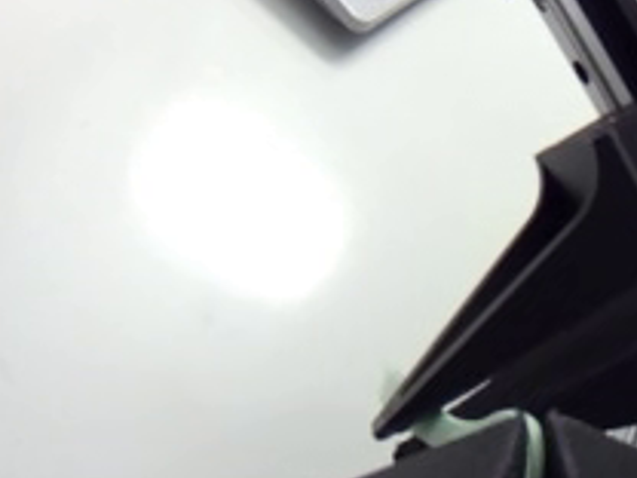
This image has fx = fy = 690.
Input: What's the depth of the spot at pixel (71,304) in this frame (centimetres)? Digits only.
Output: 33.4
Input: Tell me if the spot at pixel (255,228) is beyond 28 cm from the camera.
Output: yes
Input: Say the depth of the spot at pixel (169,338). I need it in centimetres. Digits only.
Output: 34.5
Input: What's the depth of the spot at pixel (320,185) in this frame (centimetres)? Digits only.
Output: 41.3
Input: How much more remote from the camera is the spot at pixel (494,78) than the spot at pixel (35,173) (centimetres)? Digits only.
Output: 15.6
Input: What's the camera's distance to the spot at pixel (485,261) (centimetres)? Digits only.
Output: 43.5
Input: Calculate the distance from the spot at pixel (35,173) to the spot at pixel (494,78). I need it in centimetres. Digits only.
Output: 33.7
